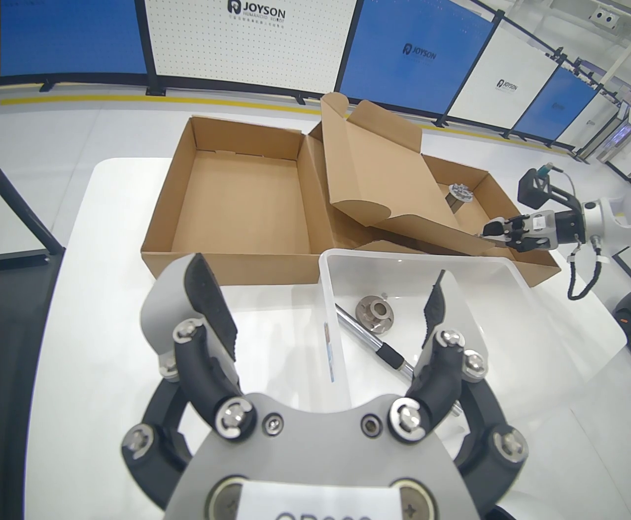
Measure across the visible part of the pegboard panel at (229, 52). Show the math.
True size ≈ 135.9 cm
Edges: (152, 52), (343, 52)
Apparent size = 343 - 152 = 191 px
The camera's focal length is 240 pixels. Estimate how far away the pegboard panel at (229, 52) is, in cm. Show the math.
Distance from the camera = focal length · true size / apparent size = 240 · 135.9 / 191 = 170.8 cm
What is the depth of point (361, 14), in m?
1.55
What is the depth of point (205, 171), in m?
0.45
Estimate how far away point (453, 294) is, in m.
0.10
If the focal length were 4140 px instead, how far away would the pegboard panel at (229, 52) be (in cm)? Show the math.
Distance from the camera = focal length · true size / apparent size = 4140 · 135.9 / 191 = 2945.7 cm
